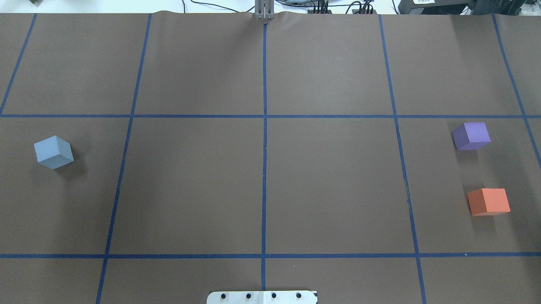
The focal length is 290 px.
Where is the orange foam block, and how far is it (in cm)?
(483, 201), 75.9 cm
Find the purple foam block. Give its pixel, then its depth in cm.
(468, 136), 82.1 cm
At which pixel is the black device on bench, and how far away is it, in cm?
(456, 7), 113.3 cm
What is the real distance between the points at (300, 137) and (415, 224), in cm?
39.6
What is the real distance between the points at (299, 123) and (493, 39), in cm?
76.3
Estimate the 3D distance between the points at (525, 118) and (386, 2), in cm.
67.3
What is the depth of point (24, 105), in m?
0.90
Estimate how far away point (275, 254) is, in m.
0.76
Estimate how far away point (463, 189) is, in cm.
82.5
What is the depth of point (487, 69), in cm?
97.4
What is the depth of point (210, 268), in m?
0.75
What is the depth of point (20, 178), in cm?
81.9
